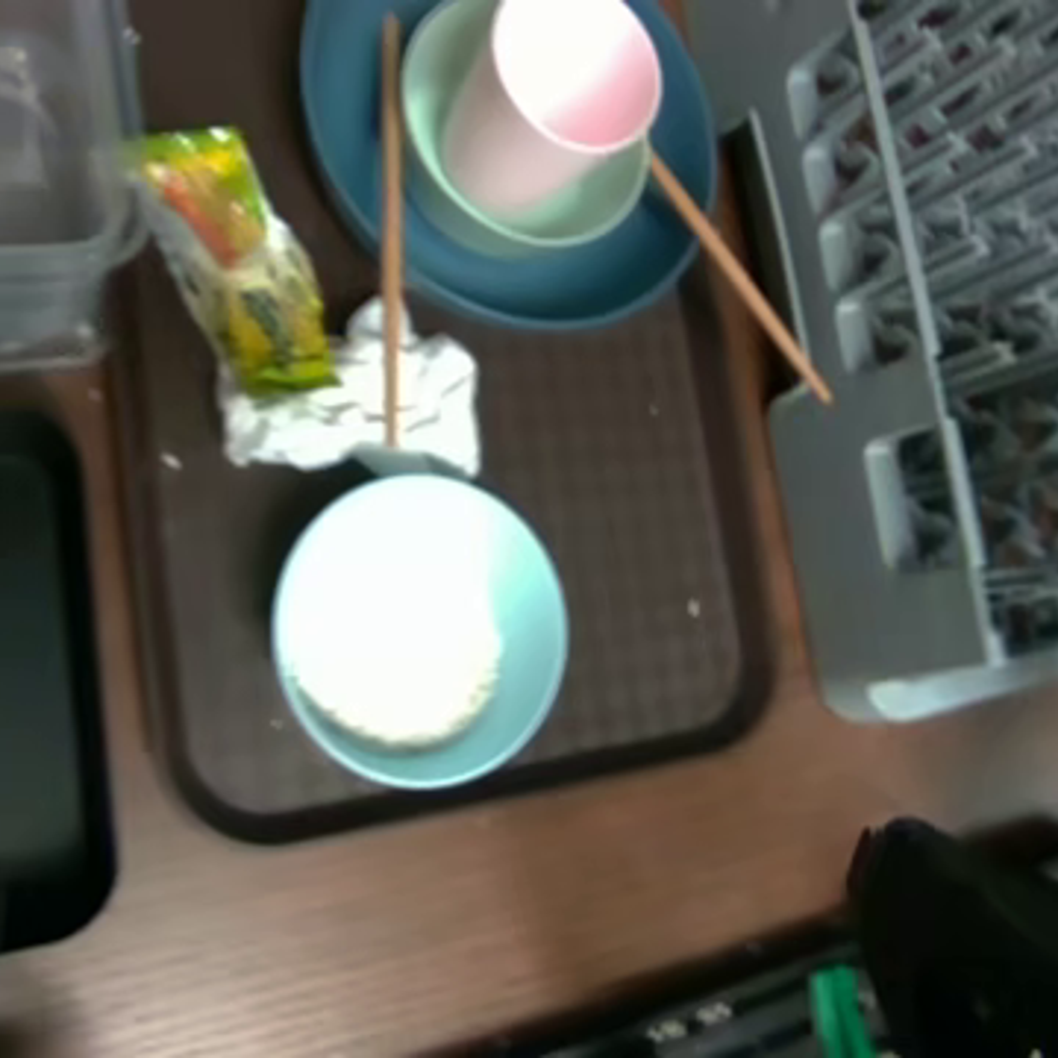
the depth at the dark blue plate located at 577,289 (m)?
~0.438 m.
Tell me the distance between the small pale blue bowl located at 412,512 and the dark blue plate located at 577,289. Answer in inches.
~5.3 in.
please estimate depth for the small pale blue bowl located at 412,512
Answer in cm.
~39.1 cm.
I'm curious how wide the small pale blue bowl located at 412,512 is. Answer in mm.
~118 mm.
